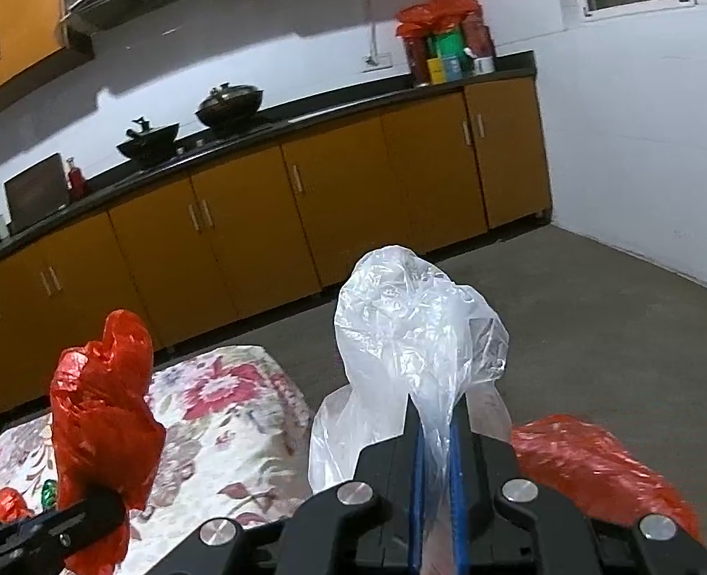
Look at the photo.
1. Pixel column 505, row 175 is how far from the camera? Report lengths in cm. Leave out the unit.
192.4
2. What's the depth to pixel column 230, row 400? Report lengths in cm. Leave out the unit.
51.9
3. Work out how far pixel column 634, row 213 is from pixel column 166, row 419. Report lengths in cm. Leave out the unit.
170.6
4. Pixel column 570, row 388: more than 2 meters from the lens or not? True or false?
false
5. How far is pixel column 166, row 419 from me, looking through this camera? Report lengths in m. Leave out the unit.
0.517
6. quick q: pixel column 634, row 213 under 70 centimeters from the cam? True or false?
false
